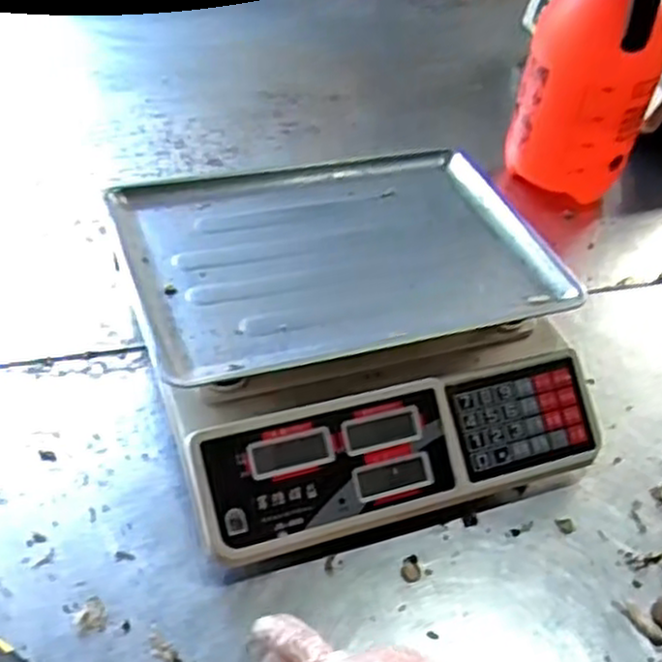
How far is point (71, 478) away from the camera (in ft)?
1.909

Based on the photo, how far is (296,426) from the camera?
0.542 metres

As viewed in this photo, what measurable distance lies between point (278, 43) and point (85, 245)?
0.500 m

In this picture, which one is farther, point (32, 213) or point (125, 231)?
point (32, 213)

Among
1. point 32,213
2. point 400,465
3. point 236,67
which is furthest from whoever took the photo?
point 236,67

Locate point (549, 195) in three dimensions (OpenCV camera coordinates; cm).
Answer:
(25.4, -15.4, 93.0)

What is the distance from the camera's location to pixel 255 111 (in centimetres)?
102.1

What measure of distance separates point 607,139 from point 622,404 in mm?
316

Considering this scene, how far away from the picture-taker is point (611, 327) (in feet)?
2.513

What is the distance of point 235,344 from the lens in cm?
55.8

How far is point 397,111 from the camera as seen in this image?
41.91 inches

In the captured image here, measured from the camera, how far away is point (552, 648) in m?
0.510

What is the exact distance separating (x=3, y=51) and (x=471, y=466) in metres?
0.874

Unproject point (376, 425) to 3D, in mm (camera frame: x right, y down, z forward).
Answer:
(33, 70, 564)

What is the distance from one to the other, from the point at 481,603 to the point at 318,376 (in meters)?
0.204

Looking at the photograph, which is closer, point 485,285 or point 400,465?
point 400,465

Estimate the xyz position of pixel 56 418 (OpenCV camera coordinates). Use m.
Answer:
(-0.221, 0.071, 0.621)

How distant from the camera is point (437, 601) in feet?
1.752

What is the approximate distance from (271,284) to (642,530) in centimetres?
35.1

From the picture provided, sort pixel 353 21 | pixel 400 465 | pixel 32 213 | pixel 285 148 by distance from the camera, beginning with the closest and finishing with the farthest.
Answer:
1. pixel 400 465
2. pixel 32 213
3. pixel 285 148
4. pixel 353 21

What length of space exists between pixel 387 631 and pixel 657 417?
1.078ft

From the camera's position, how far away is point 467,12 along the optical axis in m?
1.261

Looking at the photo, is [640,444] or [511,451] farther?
[640,444]
